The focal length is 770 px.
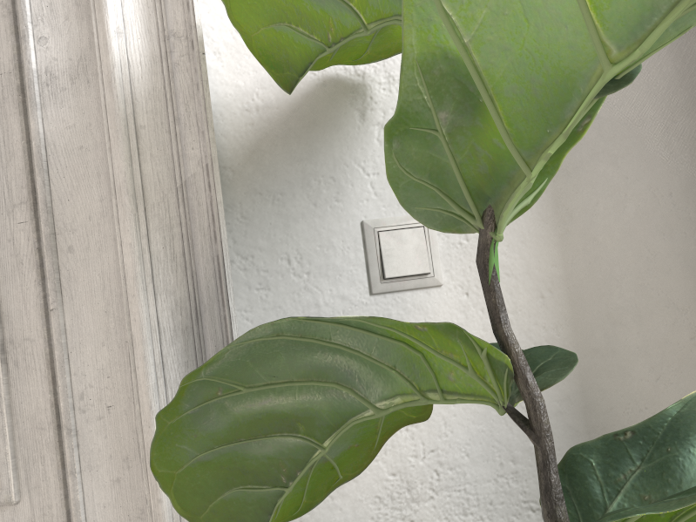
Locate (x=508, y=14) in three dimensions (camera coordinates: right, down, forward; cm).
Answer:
(8, -13, 40)

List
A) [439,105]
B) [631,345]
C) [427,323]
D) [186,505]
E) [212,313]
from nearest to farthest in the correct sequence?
[439,105], [427,323], [186,505], [212,313], [631,345]

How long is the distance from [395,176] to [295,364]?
18 cm

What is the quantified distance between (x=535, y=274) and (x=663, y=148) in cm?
22

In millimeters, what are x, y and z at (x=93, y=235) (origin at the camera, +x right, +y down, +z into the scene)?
(-268, -27, 802)

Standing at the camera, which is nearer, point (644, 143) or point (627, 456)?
point (627, 456)

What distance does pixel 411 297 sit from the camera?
2.75ft

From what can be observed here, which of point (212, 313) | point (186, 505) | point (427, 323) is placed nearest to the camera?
point (427, 323)

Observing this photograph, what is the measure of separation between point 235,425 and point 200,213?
0.23 meters

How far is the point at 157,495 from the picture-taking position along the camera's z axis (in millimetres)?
766

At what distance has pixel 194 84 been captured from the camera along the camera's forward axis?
30.5 inches

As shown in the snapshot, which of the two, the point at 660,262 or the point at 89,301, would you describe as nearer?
the point at 89,301

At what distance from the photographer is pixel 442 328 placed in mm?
484

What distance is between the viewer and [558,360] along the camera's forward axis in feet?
1.63

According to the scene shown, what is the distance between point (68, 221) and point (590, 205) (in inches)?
22.6

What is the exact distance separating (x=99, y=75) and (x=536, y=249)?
0.51 metres

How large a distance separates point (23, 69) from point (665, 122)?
28.8 inches

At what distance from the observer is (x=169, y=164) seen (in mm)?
793

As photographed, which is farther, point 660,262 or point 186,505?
point 660,262

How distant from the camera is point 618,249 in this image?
887 millimetres

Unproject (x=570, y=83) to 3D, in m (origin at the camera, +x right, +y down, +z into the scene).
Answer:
(0.11, -0.09, 0.39)

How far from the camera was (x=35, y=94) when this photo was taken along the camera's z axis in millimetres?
812

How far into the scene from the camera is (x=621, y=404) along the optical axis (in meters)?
0.88
